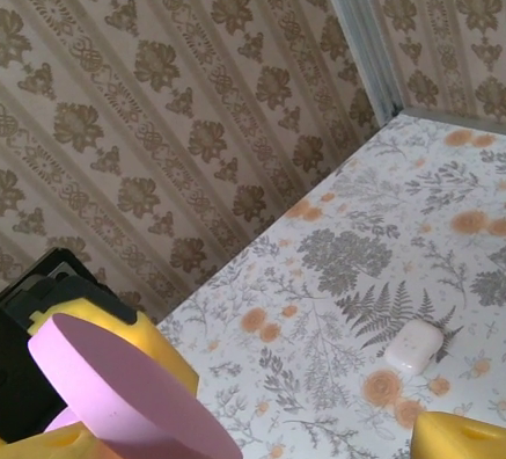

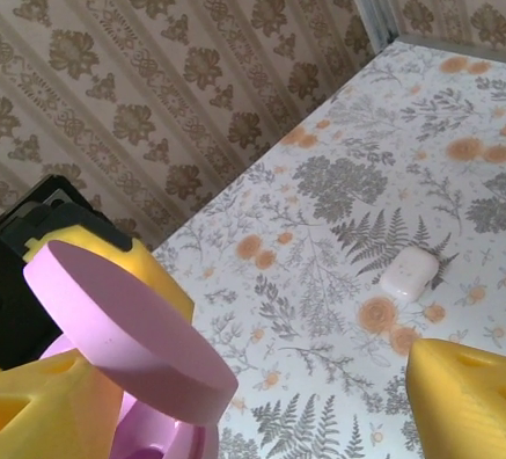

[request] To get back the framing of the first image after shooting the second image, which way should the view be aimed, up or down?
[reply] up
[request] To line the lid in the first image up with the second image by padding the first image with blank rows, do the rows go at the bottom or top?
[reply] bottom
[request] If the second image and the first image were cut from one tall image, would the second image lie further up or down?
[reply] down
